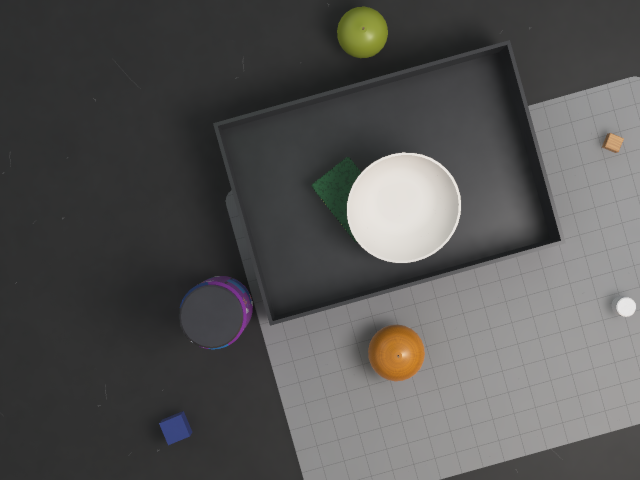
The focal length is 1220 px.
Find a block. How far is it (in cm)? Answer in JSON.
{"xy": [612, 142], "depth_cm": 155.6}
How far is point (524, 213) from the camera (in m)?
1.575
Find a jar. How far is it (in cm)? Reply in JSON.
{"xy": [215, 312], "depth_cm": 143.0}
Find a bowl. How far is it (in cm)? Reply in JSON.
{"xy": [403, 207], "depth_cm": 154.4}
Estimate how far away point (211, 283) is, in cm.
144.7
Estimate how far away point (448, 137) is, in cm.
157.3
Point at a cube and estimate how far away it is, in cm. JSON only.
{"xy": [175, 428], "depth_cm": 155.6}
